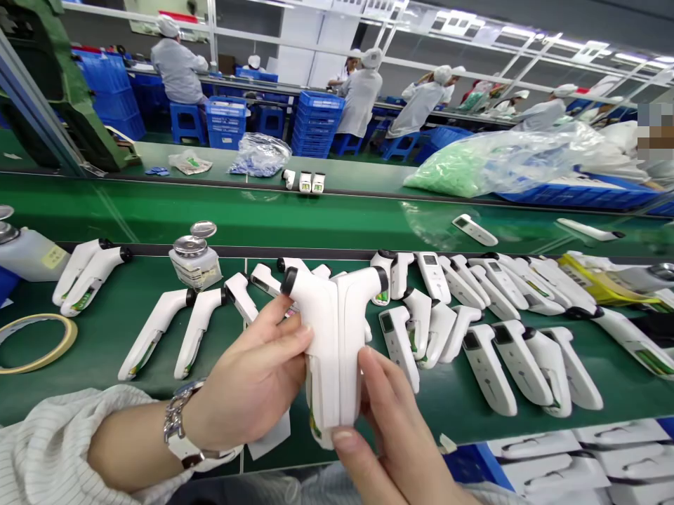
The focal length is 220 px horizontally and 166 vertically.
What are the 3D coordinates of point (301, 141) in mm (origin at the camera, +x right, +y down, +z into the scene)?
(-389, -1587, 2374)

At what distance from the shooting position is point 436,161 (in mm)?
883

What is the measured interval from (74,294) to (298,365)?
13.01 inches

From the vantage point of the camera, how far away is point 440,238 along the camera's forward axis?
1.115 metres

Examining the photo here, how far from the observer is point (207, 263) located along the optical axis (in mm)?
270

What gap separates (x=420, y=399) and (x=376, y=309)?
159 millimetres

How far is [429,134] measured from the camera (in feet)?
12.670

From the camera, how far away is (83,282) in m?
0.231

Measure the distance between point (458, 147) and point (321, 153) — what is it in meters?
2.138

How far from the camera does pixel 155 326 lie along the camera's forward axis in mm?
229

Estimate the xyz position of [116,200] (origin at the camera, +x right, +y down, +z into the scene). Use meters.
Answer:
(-0.730, -0.235, 0.576)

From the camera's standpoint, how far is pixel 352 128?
266.4 centimetres

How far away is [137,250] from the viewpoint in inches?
12.66

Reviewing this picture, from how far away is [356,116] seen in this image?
2.558m

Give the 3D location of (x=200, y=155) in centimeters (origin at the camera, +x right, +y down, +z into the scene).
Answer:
(-47.1, -45.6, 68.1)
